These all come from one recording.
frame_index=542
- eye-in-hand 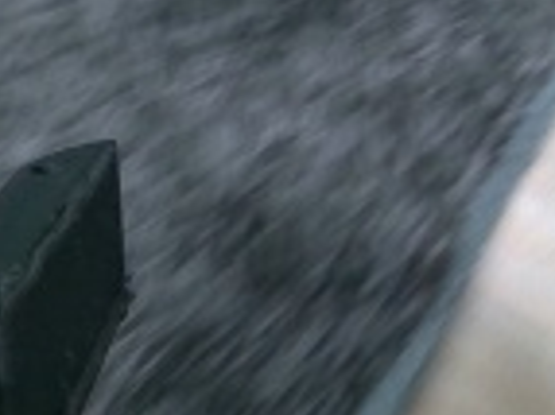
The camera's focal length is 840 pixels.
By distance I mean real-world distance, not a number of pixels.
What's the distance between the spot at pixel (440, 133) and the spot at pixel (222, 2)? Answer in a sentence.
It's about 0.045 m.

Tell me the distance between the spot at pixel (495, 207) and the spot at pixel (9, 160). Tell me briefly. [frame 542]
Close to 0.078 m.

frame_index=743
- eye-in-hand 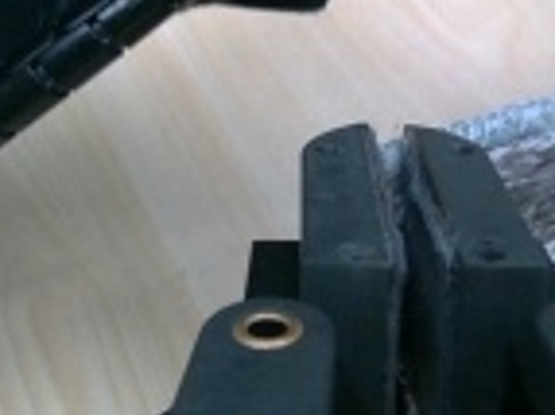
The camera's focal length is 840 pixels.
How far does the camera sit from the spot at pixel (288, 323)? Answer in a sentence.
That's 0.073 m.

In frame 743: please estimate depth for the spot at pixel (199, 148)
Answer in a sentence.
That's 0.260 m.

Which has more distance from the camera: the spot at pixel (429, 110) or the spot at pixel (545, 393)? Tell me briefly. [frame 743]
Probably the spot at pixel (429, 110).

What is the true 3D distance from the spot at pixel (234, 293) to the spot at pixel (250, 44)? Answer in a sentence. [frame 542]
I'd say 0.044 m.

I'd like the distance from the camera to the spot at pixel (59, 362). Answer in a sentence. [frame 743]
The camera is 0.219 m from the spot at pixel (59, 362).

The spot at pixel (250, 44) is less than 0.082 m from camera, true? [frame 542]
nope

